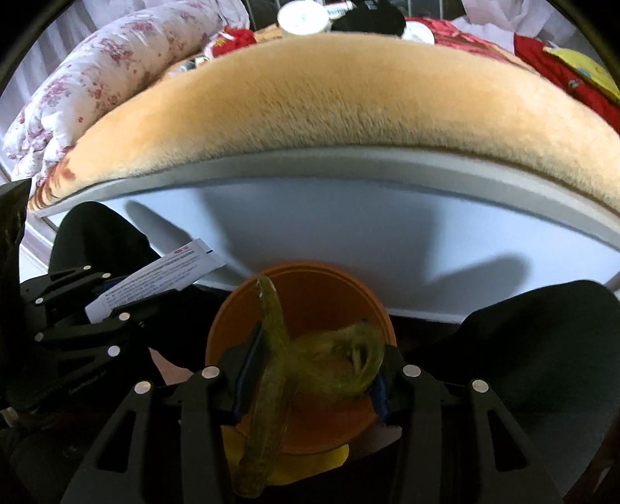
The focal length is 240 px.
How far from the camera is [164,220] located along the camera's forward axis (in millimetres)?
300

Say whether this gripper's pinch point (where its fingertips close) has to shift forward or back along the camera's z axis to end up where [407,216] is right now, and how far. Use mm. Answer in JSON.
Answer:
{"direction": "forward", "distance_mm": 69}

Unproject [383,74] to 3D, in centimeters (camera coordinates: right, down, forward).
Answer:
(3.7, -10.0, 8.8)

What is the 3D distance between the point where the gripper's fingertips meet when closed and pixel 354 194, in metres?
0.122

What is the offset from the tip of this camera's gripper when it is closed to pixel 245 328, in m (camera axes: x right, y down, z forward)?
(-0.102, 0.054, 0.217)

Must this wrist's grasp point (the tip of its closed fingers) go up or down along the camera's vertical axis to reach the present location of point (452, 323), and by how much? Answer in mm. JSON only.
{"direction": "down", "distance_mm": 70}

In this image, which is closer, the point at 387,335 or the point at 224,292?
the point at 387,335

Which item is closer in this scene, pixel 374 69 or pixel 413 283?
pixel 374 69

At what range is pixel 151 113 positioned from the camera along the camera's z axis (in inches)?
5.19

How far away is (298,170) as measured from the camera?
15.6 centimetres

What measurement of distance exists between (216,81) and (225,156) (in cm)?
5.7

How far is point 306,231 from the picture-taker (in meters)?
0.257

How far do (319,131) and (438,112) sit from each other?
2.63 inches

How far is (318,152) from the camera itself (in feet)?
0.453

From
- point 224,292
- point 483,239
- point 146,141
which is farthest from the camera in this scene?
point 224,292

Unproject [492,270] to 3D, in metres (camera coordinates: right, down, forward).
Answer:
(0.224, 0.002, 0.234)

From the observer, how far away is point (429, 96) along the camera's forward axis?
8.6cm

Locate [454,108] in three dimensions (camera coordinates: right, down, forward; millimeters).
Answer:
(73, -82, 85)

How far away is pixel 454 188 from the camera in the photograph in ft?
0.443

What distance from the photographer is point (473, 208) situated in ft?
0.537

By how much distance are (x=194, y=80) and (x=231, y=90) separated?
0.048m

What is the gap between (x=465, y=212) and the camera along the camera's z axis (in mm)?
172

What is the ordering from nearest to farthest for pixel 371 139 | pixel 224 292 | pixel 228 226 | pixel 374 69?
pixel 374 69
pixel 371 139
pixel 228 226
pixel 224 292

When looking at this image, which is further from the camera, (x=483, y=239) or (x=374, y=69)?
(x=483, y=239)

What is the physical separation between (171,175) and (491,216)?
291 mm

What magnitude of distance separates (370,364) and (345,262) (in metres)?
0.224

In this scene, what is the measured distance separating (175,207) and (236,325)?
18.4 cm
